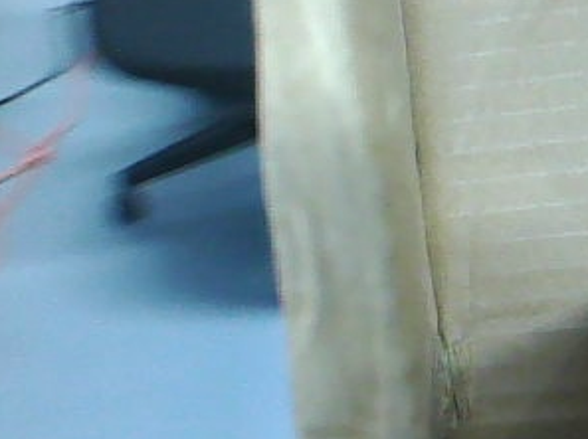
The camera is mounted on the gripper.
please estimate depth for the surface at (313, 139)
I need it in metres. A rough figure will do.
~0.07 metres

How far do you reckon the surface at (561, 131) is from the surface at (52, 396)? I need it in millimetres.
~1438 millimetres

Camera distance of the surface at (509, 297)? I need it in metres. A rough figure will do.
~0.23 metres

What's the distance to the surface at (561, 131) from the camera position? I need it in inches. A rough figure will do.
~9 inches

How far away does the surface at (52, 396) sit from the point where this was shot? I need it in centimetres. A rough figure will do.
~156 centimetres

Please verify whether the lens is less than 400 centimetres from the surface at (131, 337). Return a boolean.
true

